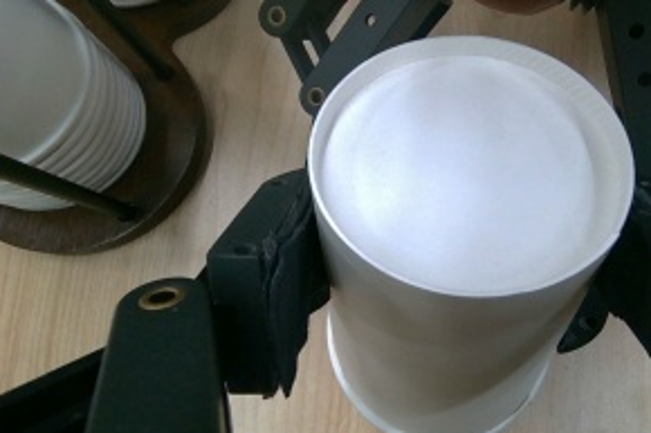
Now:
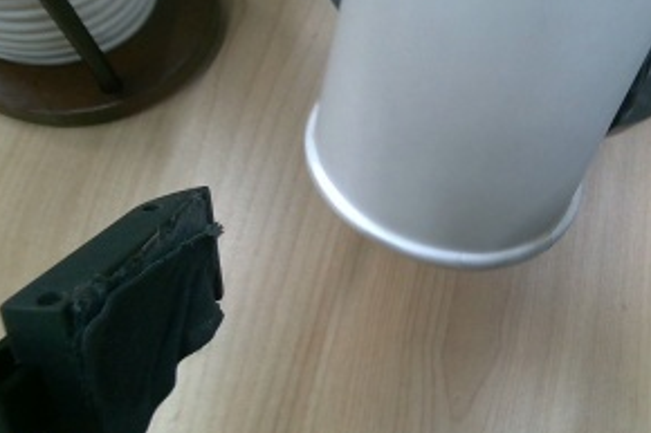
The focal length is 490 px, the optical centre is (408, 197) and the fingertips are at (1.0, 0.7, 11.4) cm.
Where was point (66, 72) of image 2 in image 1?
[87, 212]
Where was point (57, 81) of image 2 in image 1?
[81, 220]
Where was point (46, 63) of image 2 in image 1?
[68, 206]
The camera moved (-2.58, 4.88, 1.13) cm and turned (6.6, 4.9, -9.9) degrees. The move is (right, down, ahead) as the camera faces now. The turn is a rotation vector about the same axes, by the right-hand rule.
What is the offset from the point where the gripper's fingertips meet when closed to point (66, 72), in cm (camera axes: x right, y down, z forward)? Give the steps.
Match in image 1: (87, 212)
Lens distortion: small
With the camera's turn undone = (87, 212) rotated by (-6.6, -4.9, 9.9) degrees = (20, 208)
Disparity in y = 208 - 72 = 136 px
Pixels from centre = 208 - 197 = 11 px
Depth = (focal length * move down - pixels from centre * move ahead) / disparity = (490 * 4.88 - 11 * 1.13) / 136 = (2391.2 - 12.43) / 136 = 2378.77 / 136 = 17.5 cm
Right of the camera ~ -12.4 cm
Down from the camera ~ -4.5 cm
From the fingertips = (right, down, depth) - fingertips = (-12.4, -4.5, 17.5) - (1.0, 0.7, 11.4) = (-13.4, -5.2, 6.1) cm
Would the fingertips close on that exact spot? no
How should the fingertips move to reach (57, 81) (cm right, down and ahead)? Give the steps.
Match in image 1: (81, 220)
Lens distortion: small
With the camera's turn undone = (81, 220) rotated by (-6.6, -4.9, 9.9) degrees = (11, 215)
Disparity in y = 215 - 81 = 134 px
Pixels from centre = 215 - 197 = 18 px
Depth = (focal length * move down - pixels from centre * move ahead) / disparity = (490 * 4.88 - 18 * 1.13) / 134 = (2391.2 - 20.34) / 134 = 2370.86 / 134 = 17.7 cm
Right of the camera ~ -12.9 cm
Down from the camera ~ -4.2 cm
From the fingertips = (right, down, depth) - fingertips = (-12.9, -4.2, 17.7) - (1.0, 0.7, 11.4) = (-13.9, -4.9, 6.3) cm
Would the fingertips close on that exact spot? no
